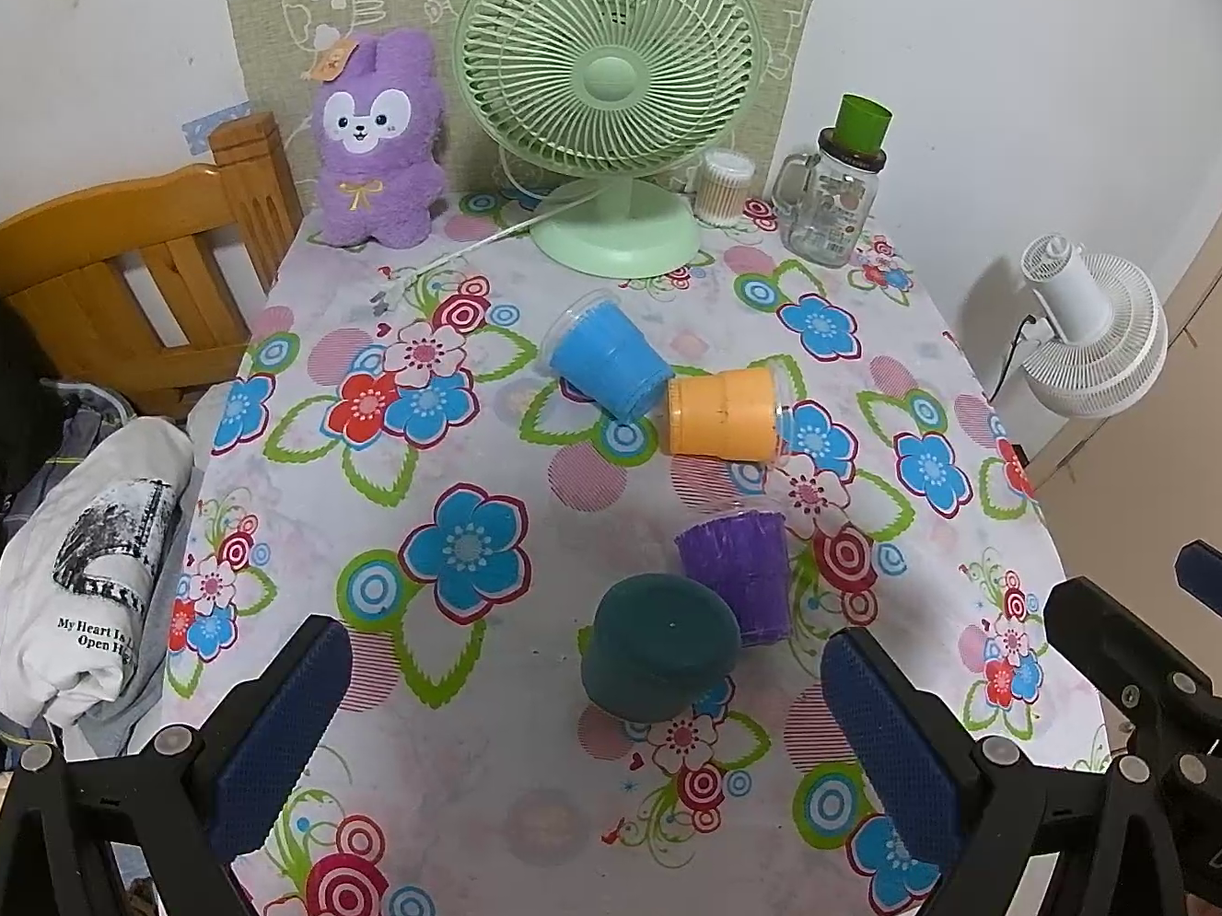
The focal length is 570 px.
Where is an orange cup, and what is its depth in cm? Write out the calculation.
Location: (719, 413)
Edge pixels: (667, 418), (776, 416)
Apparent span = sqrt((776 - 667)^2 + (418 - 416)^2) = 109 px
Actual span: about 7.3 cm
Distance = focal length * actual span / apparent span = 570 * 7.3 / 109 = 38.2 cm
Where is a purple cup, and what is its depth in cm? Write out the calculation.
Location: (739, 575)
Edge pixels: (727, 514), (746, 646)
Apparent span = sqrt((746 - 727)^2 + (646 - 514)^2) = 133 px
Actual span: about 7.3 cm
Distance = focal length * actual span / apparent span = 570 * 7.3 / 133 = 31.3 cm
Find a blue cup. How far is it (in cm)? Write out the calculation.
Location: (610, 361)
Edge pixels: (573, 391), (642, 333)
Apparent span = sqrt((642 - 573)^2 + (391 - 333)^2) = 90 px
Actual span: about 6.5 cm
Distance = focal length * actual span / apparent span = 570 * 6.5 / 90 = 41.2 cm
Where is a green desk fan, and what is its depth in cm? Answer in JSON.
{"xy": [610, 92], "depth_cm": 32.5}
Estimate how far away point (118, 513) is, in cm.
45.2
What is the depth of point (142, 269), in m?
0.572
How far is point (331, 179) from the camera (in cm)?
46.9
